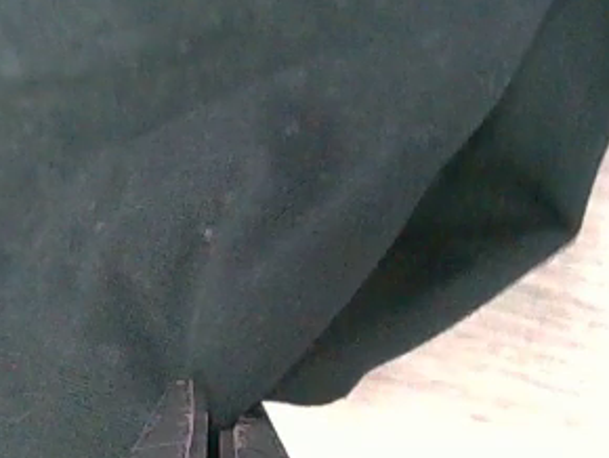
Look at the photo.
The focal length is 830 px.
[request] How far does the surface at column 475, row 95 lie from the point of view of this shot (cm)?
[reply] 18.0 centimetres.
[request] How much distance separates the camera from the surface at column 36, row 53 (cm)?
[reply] 19.4 centimetres.
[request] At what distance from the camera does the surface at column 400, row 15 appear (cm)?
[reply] 18.6 centimetres.
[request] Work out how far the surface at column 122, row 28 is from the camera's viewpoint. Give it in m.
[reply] 0.192 metres.
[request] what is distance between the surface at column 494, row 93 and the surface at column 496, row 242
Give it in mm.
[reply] 34 millimetres.
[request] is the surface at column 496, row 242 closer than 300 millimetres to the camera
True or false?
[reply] True.
